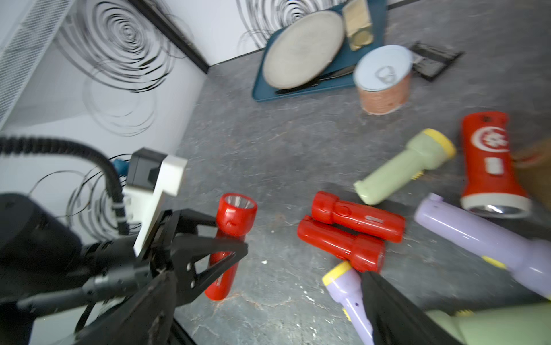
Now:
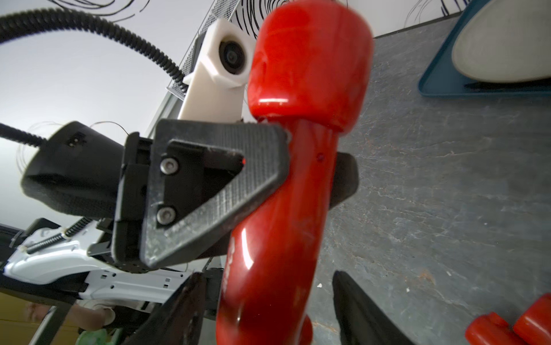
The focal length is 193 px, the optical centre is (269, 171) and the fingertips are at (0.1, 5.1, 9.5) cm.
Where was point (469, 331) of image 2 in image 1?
[298, 232]
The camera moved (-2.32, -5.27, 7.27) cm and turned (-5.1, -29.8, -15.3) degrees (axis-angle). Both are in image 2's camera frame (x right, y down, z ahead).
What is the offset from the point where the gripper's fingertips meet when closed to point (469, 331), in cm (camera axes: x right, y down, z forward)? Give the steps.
Match in image 1: (298, 232)
Lens distortion: small
Without the rotation = (298, 232) rotated by (5.1, 29.8, 15.3) degrees = (396, 246)
Shift in y = 246 - 331 = -85 px
Pixels from centre = 246 - 171 = 75 px
Depth = (focal length * move down - pixels from centre * move ahead) / shift = (193 * (-5.27) - 75 * 7.27) / (-85) = (-1017.11 - 545.25) / (-85) = -1562.36 / (-85) = 18.4 cm
Right of the camera ≈ 19.1 cm
Down from the camera ≈ 14.2 cm
Offset = (right, down, depth) - fingertips = (19.1, 14.2, 18.4) - (0.1, 5.1, 9.5) = (19.0, 9.1, 8.9) cm
Would the fingertips close on that exact spot? no
